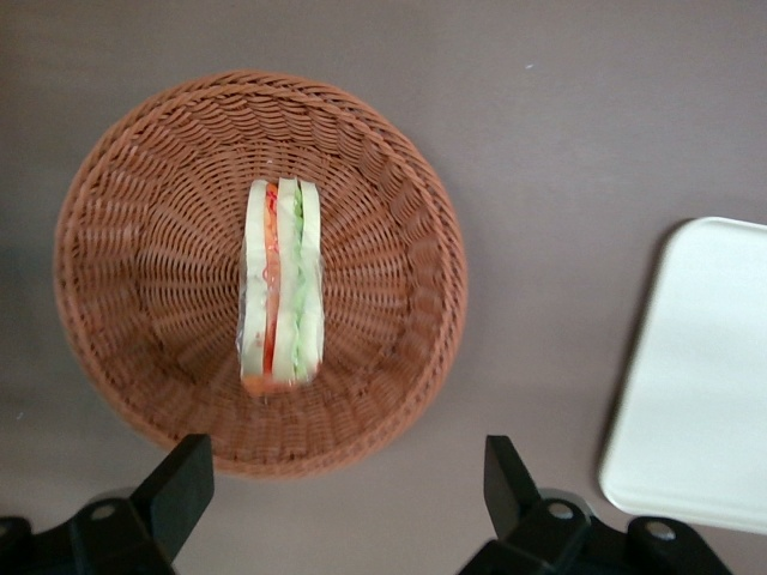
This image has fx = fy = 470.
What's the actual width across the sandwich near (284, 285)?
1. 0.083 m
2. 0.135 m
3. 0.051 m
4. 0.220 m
3.
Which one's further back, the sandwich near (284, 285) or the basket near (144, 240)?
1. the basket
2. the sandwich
1.
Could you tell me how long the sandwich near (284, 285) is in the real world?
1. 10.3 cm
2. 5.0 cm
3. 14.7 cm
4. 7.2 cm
3.
